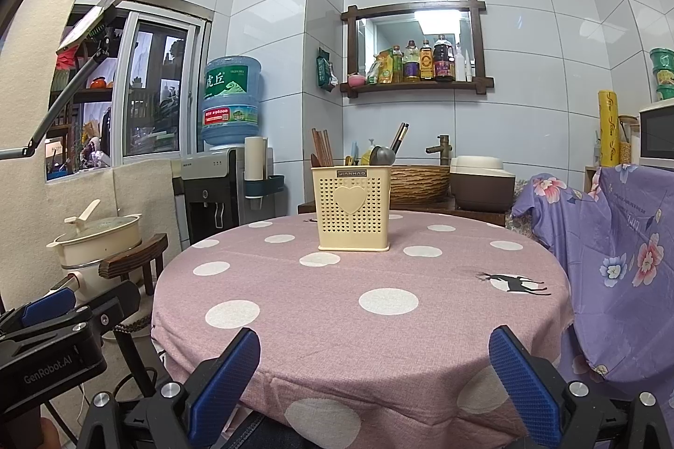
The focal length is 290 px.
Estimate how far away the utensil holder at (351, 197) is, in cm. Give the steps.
Physical size ≈ 13.2 cm
Opposite edges: (316, 208), (389, 208)
Size in the image = 389 - 316 = 73 px
Distance = focal length * physical size / size in the image = 290 * 13.2 / 73 = 52.4 cm
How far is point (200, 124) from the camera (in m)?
1.10
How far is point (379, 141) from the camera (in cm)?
142.6
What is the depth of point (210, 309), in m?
0.31
